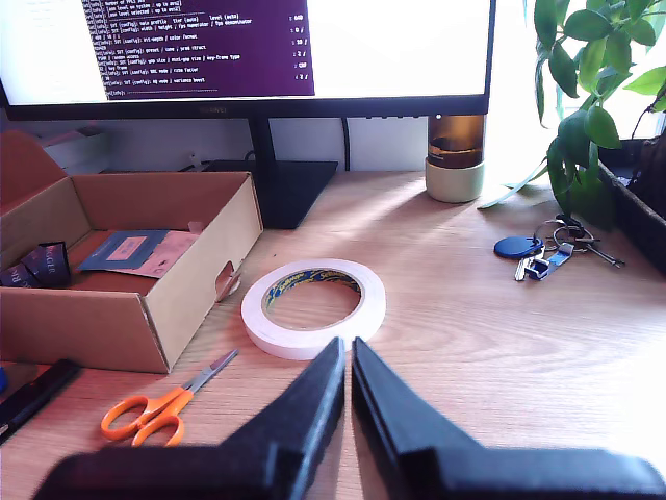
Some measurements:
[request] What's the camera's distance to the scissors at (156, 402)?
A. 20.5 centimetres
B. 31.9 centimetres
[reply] B
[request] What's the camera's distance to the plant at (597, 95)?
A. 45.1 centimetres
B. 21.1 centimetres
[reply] A
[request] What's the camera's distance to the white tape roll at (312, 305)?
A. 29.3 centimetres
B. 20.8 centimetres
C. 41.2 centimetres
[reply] C
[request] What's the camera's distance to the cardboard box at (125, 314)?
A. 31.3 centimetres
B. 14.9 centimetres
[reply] A
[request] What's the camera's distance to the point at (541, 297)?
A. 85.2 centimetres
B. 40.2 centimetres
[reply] B
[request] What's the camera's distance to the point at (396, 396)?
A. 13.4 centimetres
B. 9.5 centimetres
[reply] B
